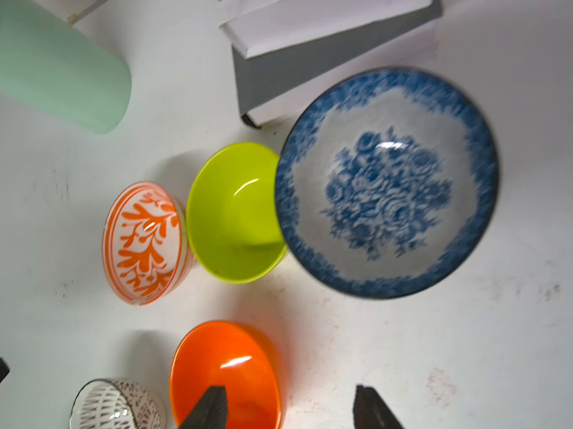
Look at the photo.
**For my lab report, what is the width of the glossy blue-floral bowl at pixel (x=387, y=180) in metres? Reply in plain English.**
About 0.117m, judging by the image.

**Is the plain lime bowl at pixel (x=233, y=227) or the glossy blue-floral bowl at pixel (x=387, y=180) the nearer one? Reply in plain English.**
Pretty sure it's the glossy blue-floral bowl.

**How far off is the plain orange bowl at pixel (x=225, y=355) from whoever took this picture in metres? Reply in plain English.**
Around 0.269m.

